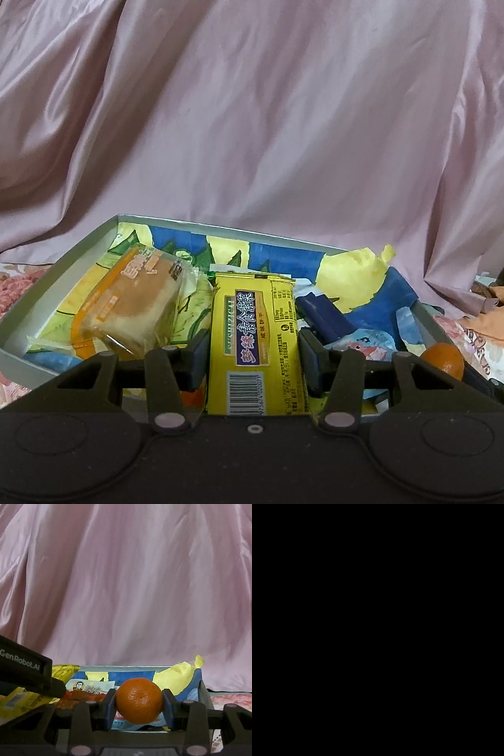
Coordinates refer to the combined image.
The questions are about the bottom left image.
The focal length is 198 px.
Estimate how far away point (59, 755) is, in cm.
5.1
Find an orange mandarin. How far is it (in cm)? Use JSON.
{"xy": [139, 699], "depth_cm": 12.1}
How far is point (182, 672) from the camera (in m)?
0.36
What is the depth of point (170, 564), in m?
0.40
